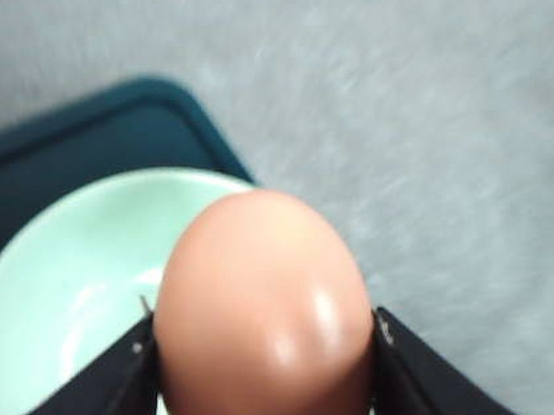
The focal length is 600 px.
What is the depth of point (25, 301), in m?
0.216
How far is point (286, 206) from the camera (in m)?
0.119
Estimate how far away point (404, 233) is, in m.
0.327
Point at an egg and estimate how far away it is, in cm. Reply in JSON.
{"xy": [264, 317], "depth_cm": 10.2}
